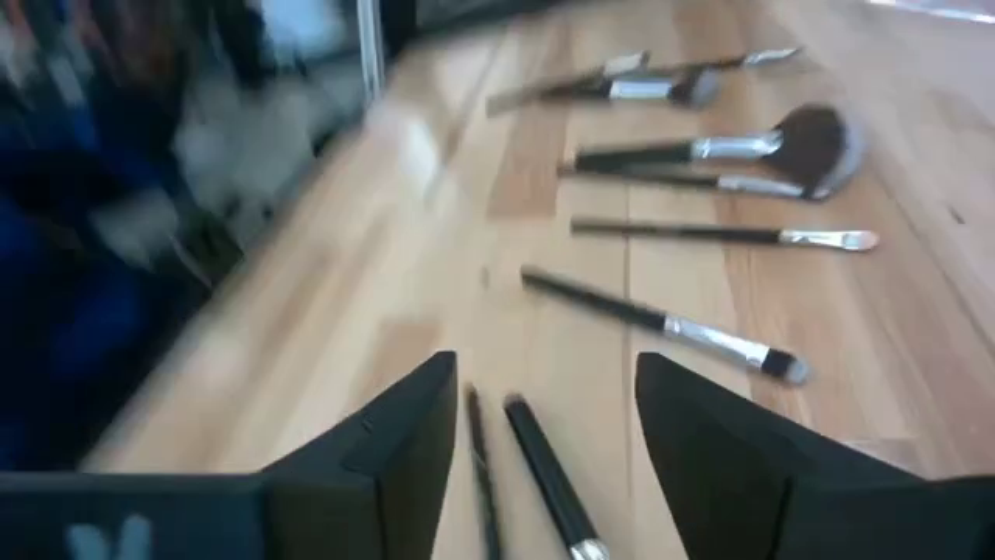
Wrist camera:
Lining my fingers up with the thinner brush at (x=748, y=352) takes a sideways move of 8.8 cm to the right.
Along the tool axis, the thinner brush at (x=748, y=352) sits beyond the tool tip by 8.0 cm.
Measured from the camera, the silver ferrule at (x=754, y=147) is 27.8 cm away.
In the wrist camera view, aligning the jaws with the silver ferrule at (x=754, y=147) takes a move of 13.1 cm to the right and 2.8 cm up.
